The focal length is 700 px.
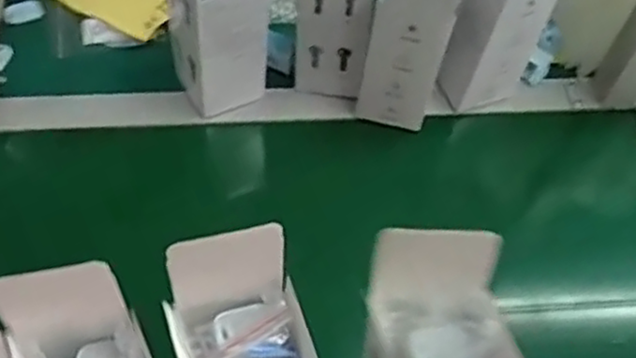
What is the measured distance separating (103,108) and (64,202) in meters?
0.134

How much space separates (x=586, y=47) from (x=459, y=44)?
17.0 cm

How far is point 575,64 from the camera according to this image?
0.831 meters

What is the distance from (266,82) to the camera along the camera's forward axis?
30.52 inches

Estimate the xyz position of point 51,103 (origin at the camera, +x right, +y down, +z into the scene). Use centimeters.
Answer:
(-28.6, -7.9, 75.3)

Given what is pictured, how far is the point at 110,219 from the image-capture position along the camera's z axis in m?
0.837

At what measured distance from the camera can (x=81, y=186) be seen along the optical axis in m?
0.811

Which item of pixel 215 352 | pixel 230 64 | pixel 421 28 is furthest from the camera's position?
pixel 230 64

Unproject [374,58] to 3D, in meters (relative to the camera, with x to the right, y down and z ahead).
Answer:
(0.053, -0.113, 0.691)

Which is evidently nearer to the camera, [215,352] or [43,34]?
[215,352]

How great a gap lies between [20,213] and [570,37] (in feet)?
2.184

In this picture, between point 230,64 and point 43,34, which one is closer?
point 230,64

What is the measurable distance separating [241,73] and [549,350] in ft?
1.487

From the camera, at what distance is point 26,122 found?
74.7cm

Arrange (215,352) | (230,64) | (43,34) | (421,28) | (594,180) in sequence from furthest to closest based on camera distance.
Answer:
(594,180) > (43,34) > (230,64) > (421,28) > (215,352)

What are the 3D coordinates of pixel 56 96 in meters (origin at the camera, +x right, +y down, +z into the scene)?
(-0.281, -0.086, 0.757)

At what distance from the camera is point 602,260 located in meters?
1.032

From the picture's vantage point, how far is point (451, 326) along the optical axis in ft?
1.441

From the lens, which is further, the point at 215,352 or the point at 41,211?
the point at 41,211

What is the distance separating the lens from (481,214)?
1040 millimetres

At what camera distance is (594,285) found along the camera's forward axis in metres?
1.069

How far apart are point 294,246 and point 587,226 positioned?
0.413 m

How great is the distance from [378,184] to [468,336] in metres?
0.512
